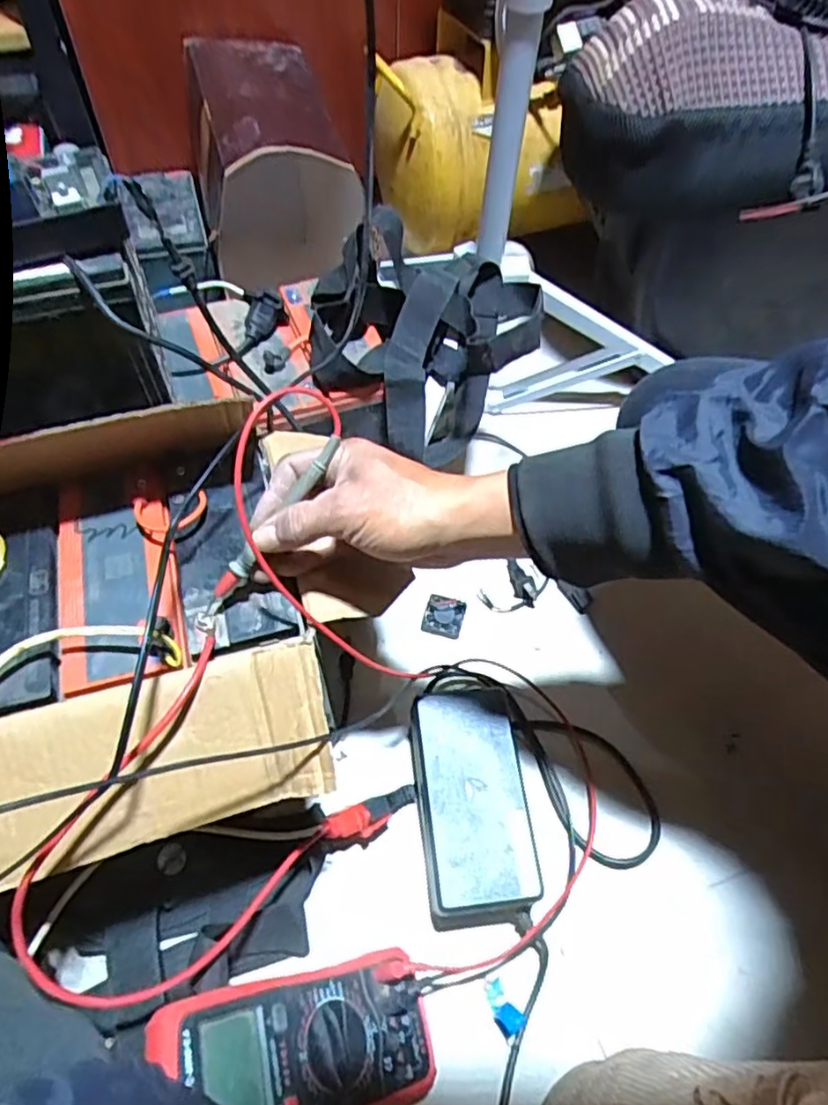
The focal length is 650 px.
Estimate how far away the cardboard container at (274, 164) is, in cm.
73.7
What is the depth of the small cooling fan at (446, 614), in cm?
66.1
